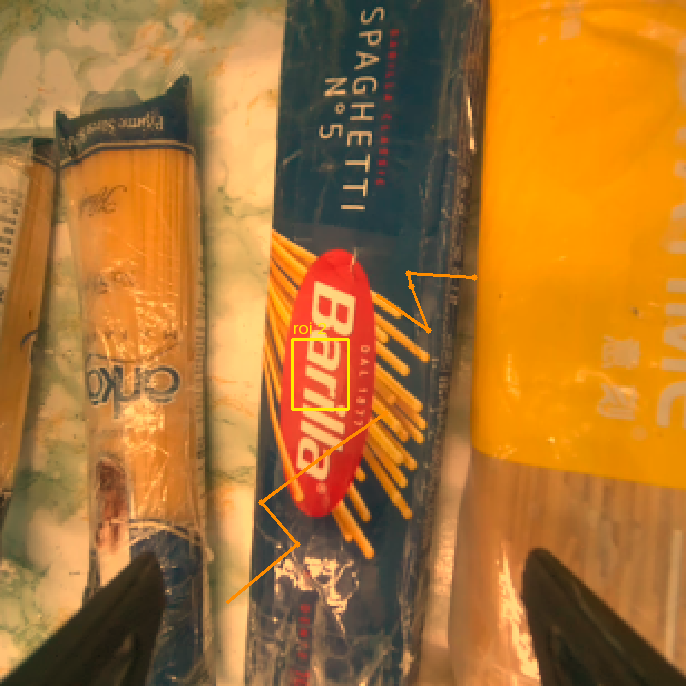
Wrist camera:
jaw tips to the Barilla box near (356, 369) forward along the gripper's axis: 2 in
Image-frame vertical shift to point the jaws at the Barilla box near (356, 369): up
